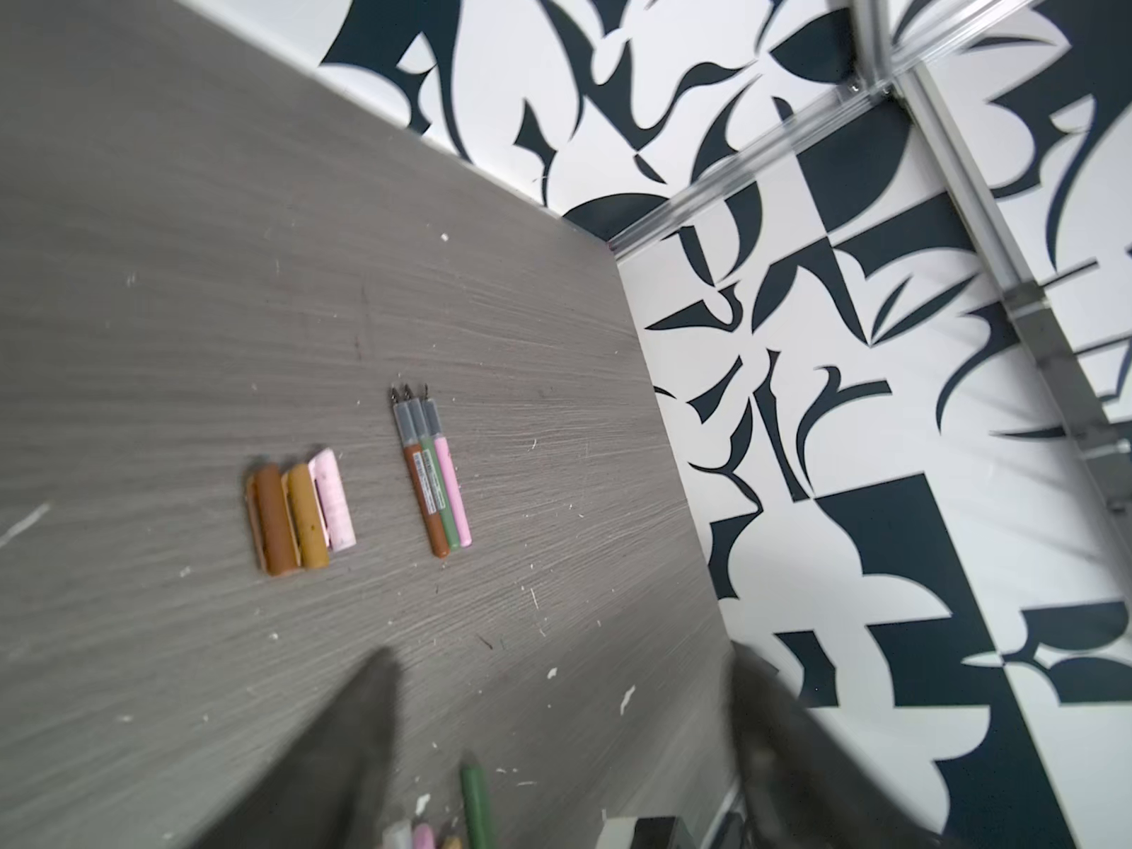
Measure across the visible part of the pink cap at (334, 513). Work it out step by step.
Physical span ~ 5.7 cm
Endpoints: (319, 452), (344, 548)
Apparent span = sqrt((344 - 319)**2 + (548 - 452)**2) = 99 px
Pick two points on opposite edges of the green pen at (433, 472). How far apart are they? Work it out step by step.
Physical span ~ 11.7 cm
Endpoints: (411, 392), (455, 549)
Apparent span = sqrt((455 - 411)**2 + (549 - 392)**2) = 163 px
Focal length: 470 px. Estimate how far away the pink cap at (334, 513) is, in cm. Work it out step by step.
Depth = focal length * physical span / apparent span = 470 * 5.7 / 99 = 27.1 cm
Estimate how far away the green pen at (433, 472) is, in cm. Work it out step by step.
Depth = focal length * physical span / apparent span = 470 * 11.7 / 163 = 33.7 cm
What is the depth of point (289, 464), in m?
0.288
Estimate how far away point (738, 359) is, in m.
0.750
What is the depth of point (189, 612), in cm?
23.0
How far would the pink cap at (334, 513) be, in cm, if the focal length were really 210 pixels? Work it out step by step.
Depth = focal length * physical span / apparent span = 210 * 5.7 / 99 = 12.1 cm
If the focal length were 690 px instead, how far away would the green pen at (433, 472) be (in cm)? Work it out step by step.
Depth = focal length * physical span / apparent span = 690 * 11.7 / 163 = 49.5 cm
